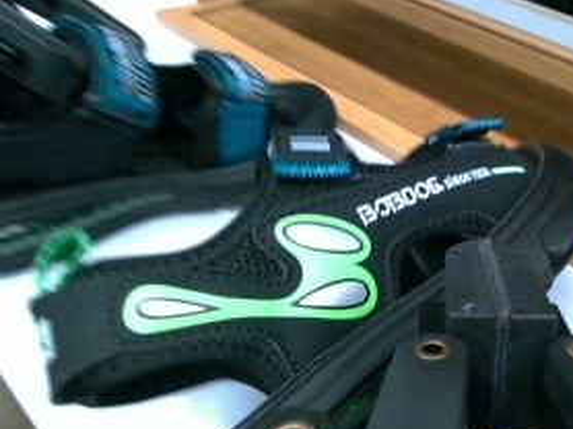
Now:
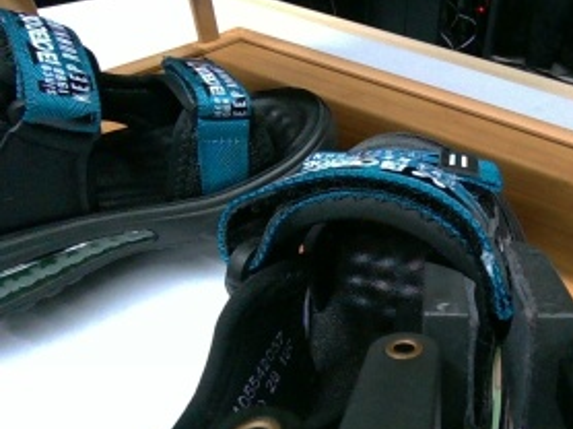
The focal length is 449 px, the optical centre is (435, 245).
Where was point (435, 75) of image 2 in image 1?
[521, 21]
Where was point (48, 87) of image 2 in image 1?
moved
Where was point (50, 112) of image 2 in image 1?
moved
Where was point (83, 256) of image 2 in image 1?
moved
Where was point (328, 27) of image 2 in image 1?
out of view
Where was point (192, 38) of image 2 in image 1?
out of view
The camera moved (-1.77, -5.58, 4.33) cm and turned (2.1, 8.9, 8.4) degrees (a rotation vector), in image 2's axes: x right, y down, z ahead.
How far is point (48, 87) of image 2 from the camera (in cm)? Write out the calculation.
Same point in image 1: it moved, so can't triangulate
Depth ≈ 13.7 cm
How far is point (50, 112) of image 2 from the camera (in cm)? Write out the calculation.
Same point in image 1: it moved, so can't triangulate
Depth ≈ 13.7 cm
